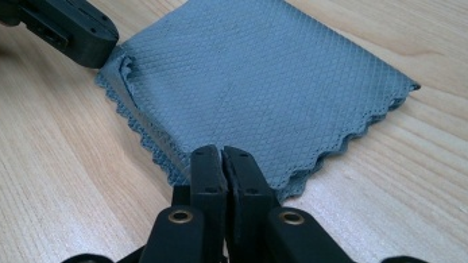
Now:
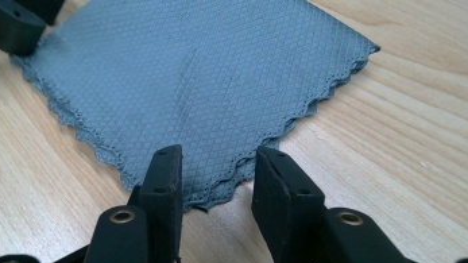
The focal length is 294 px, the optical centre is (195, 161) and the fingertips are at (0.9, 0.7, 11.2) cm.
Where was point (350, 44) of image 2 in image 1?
[388, 81]
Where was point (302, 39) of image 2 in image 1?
[338, 74]
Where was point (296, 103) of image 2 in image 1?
[329, 136]
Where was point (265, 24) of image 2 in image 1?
[300, 58]
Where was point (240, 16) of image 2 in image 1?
[276, 50]
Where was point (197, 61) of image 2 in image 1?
[232, 94]
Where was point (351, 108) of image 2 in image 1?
[383, 146]
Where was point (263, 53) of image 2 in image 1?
[298, 87]
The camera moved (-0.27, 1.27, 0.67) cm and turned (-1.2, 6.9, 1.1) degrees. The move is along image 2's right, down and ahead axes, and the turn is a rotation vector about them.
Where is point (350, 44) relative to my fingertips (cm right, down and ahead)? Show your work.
In image 1: (388, 81)
Lens distortion: small
With the camera's turn undone = (388, 81) rotated by (1.2, -6.9, -1.1) degrees = (340, 77)
Shift in y = 77 - 44 = 33 px
Pixels from centre = 77 - 161 = -84 px
Depth = (focal length · move down - pixels from centre · move ahead) / shift = (294 · 1.27 - (-84) · 0.67) / 33 = (373.38 - (-56.28)) / 33 = 429.66 / 33 = 13.0 cm
Right of the camera = (x - centre x) · depth / focal length = (350 - 195) · 13.0 / 294 = 6.9 cm
Down from the camera = (y - centre y) · depth / focal length = (44 - 161) · 13.0 / 294 = -5.2 cm
Offset = (right, down, depth) - fingertips = (6.9, -5.2, 13.0) - (0.9, 0.7, 11.2) = (6.0, -5.9, 1.8) cm
Between the fingers? no
